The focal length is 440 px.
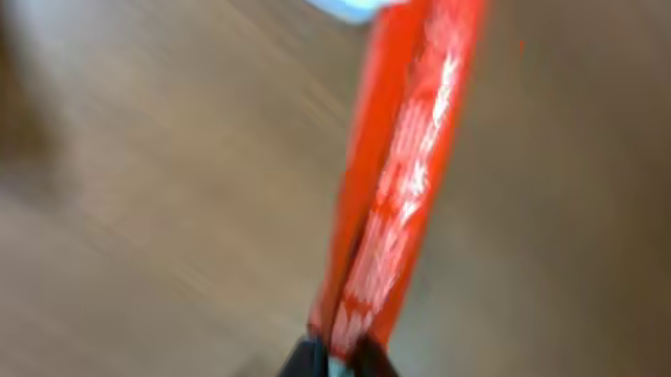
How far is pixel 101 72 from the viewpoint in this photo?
23.9 cm

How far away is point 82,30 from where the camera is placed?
9.26 inches

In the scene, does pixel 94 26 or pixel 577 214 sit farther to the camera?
pixel 577 214

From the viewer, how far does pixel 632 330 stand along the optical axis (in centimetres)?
35.6

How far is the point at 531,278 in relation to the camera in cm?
32.4

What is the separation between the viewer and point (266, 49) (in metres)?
0.262

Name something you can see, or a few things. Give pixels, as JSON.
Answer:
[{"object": "thin red packet", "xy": [407, 158]}]

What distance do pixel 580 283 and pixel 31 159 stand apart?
37.7 cm

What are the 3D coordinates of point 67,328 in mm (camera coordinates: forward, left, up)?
(242, 148, -77)

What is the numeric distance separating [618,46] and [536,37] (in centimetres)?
7.5

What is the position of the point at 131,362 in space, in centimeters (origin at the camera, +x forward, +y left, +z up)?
(25.2, 11.7, -10.0)

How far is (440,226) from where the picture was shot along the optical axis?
300 millimetres

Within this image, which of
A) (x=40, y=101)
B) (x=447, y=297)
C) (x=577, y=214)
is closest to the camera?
(x=40, y=101)

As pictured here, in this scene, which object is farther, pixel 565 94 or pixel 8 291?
pixel 565 94

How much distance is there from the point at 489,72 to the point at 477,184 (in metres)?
0.077

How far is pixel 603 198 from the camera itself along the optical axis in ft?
1.109

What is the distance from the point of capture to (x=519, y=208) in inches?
12.48

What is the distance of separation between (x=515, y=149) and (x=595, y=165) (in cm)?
7.5
